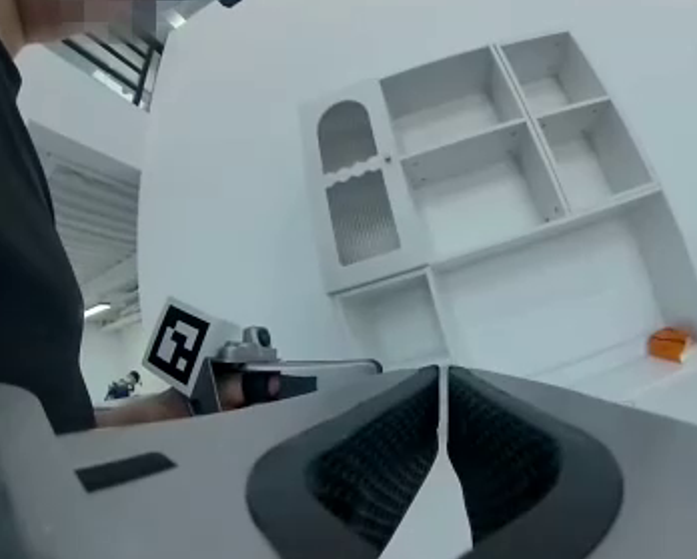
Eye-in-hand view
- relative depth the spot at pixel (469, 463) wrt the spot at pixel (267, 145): -49 in.
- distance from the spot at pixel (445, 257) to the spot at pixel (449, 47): 39 in.
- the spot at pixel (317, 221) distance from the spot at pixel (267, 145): 27 in.
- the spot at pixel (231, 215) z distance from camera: 55 in.
